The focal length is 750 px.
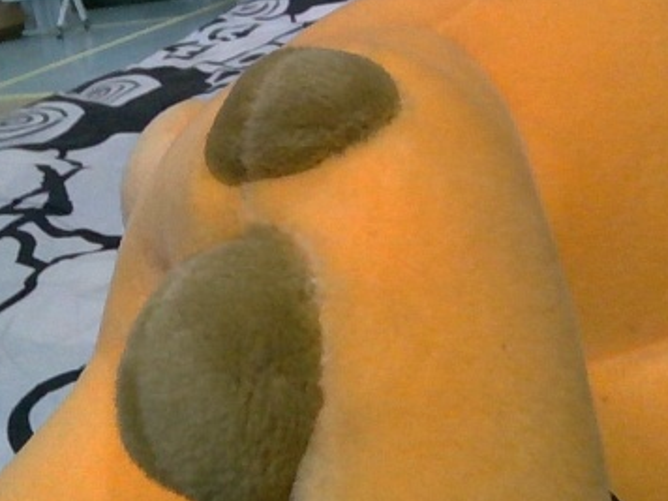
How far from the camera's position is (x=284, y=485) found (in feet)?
0.198

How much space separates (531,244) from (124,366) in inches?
1.57

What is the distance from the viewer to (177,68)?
982 millimetres

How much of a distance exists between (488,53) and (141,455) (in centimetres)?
8.6

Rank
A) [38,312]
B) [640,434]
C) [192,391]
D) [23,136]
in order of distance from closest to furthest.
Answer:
1. [192,391]
2. [640,434]
3. [38,312]
4. [23,136]

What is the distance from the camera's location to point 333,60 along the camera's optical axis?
0.072m

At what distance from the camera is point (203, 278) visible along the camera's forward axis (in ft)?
0.208

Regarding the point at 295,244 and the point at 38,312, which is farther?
the point at 38,312

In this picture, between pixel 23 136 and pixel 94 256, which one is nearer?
pixel 94 256

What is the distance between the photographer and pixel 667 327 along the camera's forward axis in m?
0.113

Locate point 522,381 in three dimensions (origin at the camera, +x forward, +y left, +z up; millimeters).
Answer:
(66, -16, -11)

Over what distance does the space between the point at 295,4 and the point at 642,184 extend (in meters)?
1.298

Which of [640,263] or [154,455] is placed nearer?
[154,455]

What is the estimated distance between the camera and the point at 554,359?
0.069 metres

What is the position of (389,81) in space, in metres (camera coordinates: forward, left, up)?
(0.074, -0.006, 0.017)

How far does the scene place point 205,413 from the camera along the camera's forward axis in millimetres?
58

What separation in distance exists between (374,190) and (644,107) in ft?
0.232

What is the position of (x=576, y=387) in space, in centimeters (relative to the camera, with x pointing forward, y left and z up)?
(7.1, -2.2, -1.3)

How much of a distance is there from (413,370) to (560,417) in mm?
14

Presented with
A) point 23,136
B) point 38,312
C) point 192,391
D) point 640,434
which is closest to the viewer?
point 192,391

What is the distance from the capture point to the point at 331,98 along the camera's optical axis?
0.229 feet

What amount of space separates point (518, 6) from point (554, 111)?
2.2 cm

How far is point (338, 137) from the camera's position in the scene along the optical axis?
0.227ft
